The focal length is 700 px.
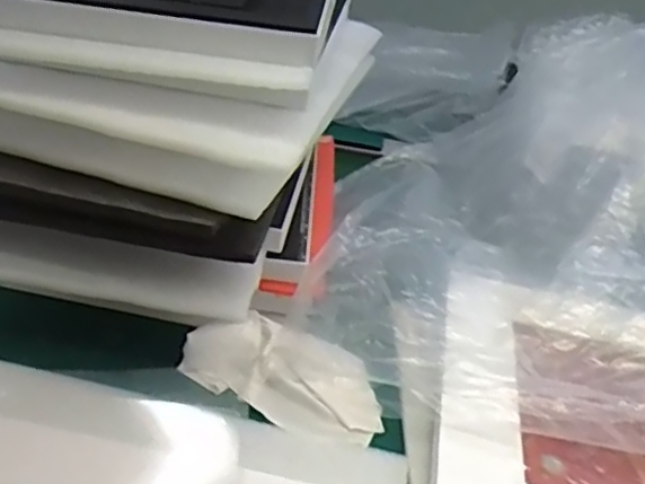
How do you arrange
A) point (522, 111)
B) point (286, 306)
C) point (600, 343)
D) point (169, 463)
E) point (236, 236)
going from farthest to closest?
1. point (522, 111)
2. point (286, 306)
3. point (600, 343)
4. point (236, 236)
5. point (169, 463)

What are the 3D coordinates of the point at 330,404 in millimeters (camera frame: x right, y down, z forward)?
(5, 107, 470)

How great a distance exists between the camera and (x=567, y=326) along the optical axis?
0.490 meters

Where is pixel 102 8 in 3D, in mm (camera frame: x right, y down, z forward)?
(-131, -139, 402)

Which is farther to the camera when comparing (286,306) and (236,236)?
(286,306)

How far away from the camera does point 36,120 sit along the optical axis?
1.396 feet

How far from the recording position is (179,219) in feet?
1.364

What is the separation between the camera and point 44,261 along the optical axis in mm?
467

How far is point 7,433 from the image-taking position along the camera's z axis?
1.279 feet

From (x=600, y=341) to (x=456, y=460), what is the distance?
0.137m

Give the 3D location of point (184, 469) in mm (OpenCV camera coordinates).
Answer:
(-75, 124, 382)

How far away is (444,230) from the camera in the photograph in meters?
0.596

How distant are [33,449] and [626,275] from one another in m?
0.404

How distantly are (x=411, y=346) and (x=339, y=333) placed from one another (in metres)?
0.049

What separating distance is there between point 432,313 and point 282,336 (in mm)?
109

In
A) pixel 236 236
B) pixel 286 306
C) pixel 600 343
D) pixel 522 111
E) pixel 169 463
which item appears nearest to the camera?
pixel 169 463

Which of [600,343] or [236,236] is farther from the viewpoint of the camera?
[600,343]

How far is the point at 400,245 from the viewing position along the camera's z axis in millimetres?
560

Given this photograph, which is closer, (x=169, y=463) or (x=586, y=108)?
(x=169, y=463)

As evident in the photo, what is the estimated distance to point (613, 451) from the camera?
0.440 m

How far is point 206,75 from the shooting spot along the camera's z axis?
16.44 inches

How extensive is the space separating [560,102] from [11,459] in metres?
0.539

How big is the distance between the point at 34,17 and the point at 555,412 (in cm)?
39.6
